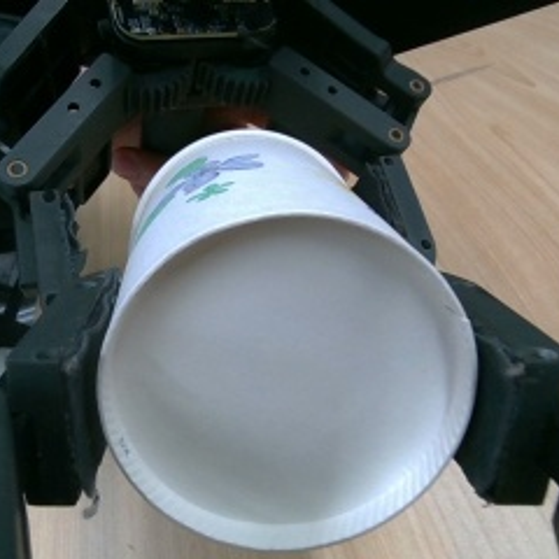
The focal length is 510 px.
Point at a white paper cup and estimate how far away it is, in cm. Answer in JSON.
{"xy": [289, 362], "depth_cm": 7.4}
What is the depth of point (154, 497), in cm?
7.5
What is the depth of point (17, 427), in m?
0.068
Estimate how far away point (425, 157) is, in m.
0.357
